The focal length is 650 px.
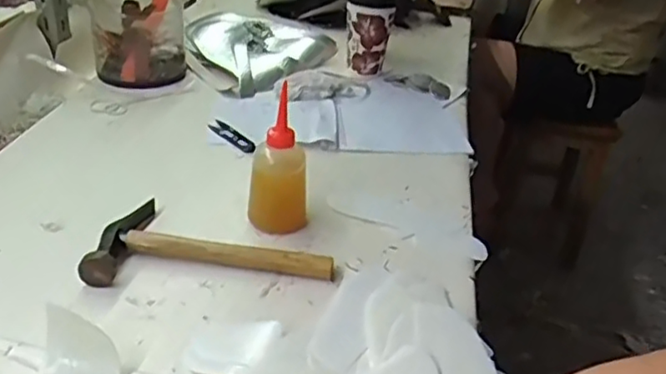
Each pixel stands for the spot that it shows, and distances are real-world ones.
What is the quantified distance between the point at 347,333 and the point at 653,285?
5.093 feet

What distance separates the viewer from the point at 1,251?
663 mm

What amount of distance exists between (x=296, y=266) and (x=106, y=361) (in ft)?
0.684

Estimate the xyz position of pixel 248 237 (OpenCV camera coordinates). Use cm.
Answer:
(-9.4, 5.6, 72.6)

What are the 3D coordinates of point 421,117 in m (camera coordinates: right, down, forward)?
(0.133, -0.105, 0.987)

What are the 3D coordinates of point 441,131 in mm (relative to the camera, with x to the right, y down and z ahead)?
(157, -80, 943)

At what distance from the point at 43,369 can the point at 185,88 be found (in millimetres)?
567

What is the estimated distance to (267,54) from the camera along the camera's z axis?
114.1 centimetres

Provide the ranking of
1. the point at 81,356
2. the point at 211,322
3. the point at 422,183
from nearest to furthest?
1. the point at 81,356
2. the point at 211,322
3. the point at 422,183

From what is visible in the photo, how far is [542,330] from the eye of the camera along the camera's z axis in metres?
1.609

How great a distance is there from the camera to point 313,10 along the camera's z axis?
130.1 cm

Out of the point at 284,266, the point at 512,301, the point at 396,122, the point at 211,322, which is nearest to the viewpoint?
the point at 211,322

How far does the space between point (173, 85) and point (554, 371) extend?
114.5 centimetres

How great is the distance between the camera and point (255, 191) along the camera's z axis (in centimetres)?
72.1

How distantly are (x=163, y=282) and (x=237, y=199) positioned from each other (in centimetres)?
17.9

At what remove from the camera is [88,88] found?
0.975 meters

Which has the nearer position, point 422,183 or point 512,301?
point 422,183

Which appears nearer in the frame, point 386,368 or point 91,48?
point 386,368

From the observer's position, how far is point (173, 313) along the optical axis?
61.2 cm

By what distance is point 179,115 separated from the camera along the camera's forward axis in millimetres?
961

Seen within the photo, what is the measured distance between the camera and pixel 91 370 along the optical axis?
528 millimetres

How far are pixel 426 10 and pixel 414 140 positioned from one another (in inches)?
21.95
